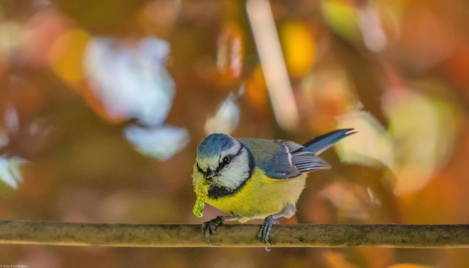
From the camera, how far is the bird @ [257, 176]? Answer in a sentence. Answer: The distance from the camera to the bird @ [257, 176] is 367 mm.
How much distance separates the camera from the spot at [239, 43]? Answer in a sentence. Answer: The camera depth at the spot at [239, 43] is 353 mm.
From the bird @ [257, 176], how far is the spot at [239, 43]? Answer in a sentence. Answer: As the crow flies, the bird @ [257, 176] to the spot at [239, 43] is 78 mm.
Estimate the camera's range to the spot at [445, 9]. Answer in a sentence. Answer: The spot at [445, 9] lies at roughly 304 mm from the camera.
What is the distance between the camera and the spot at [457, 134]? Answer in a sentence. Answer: From the viewpoint of this photo, the spot at [457, 134] is 295 mm away.
